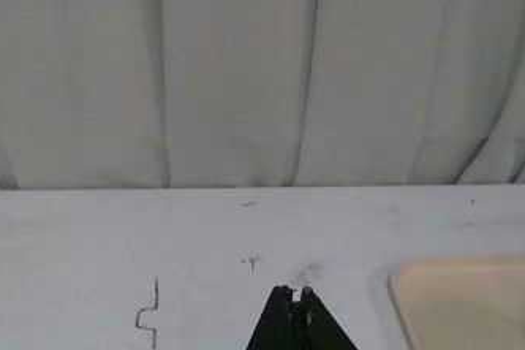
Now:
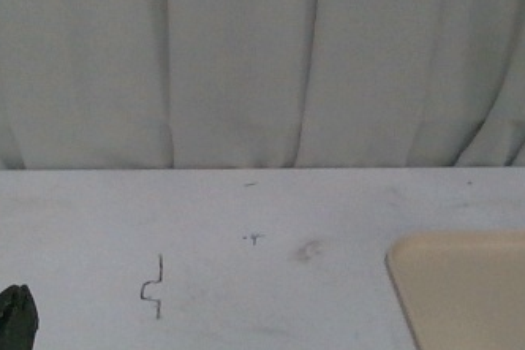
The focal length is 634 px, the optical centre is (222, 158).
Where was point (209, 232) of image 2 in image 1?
[206, 254]
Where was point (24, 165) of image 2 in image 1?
[17, 185]
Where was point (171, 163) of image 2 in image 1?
[167, 183]
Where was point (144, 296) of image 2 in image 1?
[140, 325]
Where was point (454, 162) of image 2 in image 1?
[457, 180]
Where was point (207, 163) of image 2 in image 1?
[204, 183]
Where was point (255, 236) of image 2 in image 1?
[253, 260]
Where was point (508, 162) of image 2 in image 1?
[512, 179]
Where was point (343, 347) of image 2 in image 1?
out of view
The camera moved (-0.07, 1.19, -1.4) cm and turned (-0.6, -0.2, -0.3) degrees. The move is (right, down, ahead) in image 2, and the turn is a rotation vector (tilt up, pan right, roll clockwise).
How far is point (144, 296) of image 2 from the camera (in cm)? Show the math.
Match in image 1: (140, 325)
Lens distortion: small
Without the rotation = (140, 325) rotated by (0.6, 0.2, 0.3) degrees = (142, 317)
Parallax in y = 317 - 296 = 21 px
Pixels from centre = 317 - 158 = 159 px
Depth = (focal length * move down - pixels from centre * move ahead) / parallax = (634 * 1.19 - 159 * (-1.4)) / 21 = (754.46 - (-222.6)) / 21 = 977.06 / 21 = 46.5 cm
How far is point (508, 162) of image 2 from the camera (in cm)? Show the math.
Match in image 1: (512, 179)
Lens distortion: small
Without the rotation = (512, 179) rotated by (0.6, 0.2, 0.3) degrees = (514, 174)
Parallax in y = 174 - 162 = 12 px
Pixels from centre = 174 - 158 = 16 px
Depth = (focal length * move down - pixels from centre * move ahead) / parallax = (634 * 1.19 - 16 * (-1.4)) / 12 = (754.46 - (-22.4)) / 12 = 776.86 / 12 = 64.7 cm
